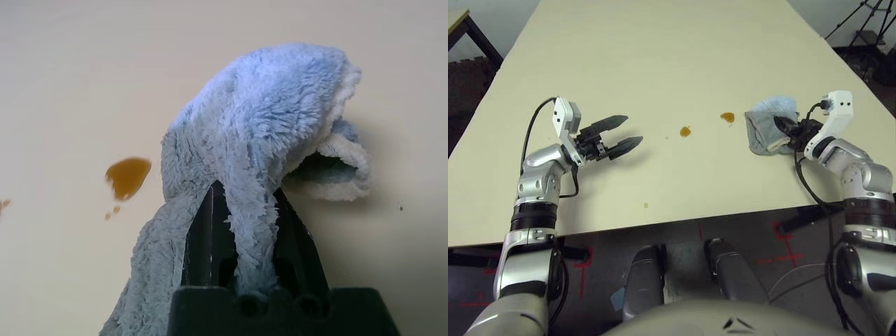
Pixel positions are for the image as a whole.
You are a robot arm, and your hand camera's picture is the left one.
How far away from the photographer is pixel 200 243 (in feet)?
0.277

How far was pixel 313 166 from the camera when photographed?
0.429 ft

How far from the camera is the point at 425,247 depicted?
5.01 inches

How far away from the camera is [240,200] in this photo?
0.088 meters

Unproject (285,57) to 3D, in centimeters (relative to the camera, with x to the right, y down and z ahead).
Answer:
(2.7, -4.5, 11.1)

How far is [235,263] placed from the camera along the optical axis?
0.080 m

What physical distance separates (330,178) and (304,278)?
6.6 centimetres

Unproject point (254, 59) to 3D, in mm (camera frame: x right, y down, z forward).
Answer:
(15, -46, 117)

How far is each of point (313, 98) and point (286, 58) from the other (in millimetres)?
22

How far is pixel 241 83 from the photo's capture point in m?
0.111

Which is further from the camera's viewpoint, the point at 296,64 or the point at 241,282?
the point at 296,64

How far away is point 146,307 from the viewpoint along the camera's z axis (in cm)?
11.2

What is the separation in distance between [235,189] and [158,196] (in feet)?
0.365

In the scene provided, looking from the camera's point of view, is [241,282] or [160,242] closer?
[241,282]

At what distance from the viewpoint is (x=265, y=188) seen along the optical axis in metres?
0.088

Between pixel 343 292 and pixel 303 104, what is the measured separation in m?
0.064

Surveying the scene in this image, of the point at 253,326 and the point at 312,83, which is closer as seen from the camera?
the point at 253,326
